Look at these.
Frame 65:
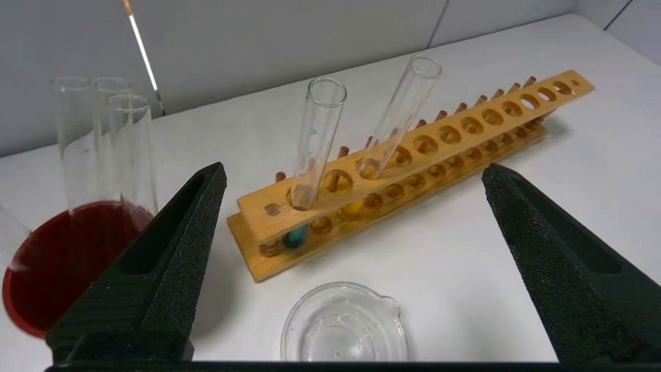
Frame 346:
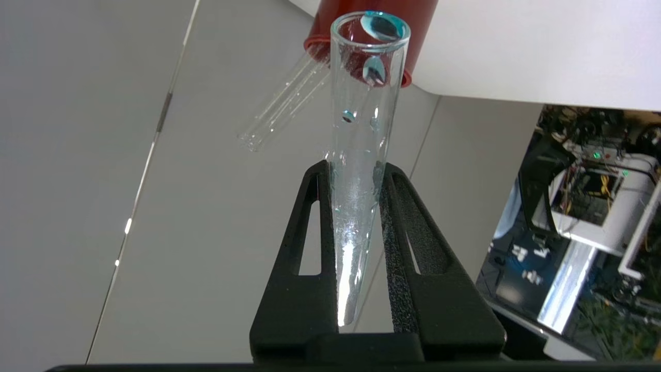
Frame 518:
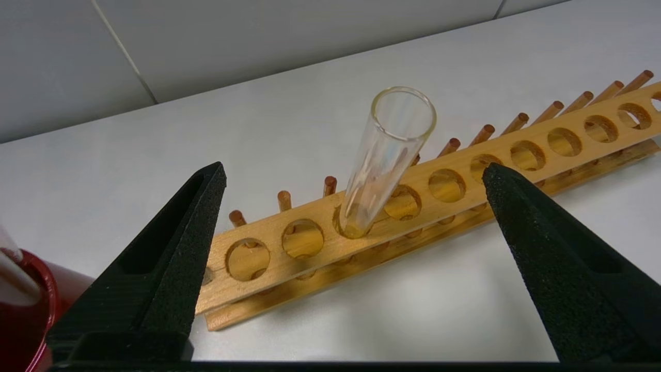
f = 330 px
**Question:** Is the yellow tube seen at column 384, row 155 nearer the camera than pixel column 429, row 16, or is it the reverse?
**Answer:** yellow tube seen at column 384, row 155

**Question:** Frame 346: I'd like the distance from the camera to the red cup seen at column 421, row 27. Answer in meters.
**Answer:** 0.222

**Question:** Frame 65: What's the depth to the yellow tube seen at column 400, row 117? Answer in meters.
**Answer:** 0.197

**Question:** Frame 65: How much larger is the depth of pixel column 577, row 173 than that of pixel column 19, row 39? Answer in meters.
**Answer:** 0.154

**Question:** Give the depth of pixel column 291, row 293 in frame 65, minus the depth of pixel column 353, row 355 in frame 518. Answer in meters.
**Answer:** 0.055

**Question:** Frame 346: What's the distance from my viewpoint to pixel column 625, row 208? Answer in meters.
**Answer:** 2.189

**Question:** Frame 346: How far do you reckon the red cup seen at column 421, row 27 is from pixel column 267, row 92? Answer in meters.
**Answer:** 0.248

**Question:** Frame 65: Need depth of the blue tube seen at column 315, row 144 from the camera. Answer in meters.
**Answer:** 0.175

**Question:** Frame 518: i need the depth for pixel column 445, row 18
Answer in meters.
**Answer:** 0.379

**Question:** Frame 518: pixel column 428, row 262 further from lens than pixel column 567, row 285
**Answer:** yes

